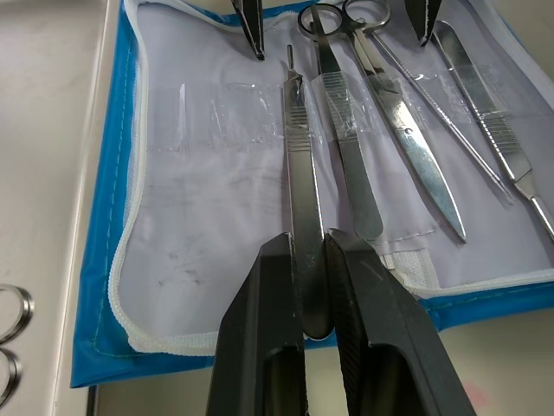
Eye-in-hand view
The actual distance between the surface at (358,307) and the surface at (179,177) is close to 0.083 m.
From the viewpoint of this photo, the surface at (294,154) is 0.123 m away.
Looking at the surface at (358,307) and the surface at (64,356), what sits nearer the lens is the surface at (358,307).
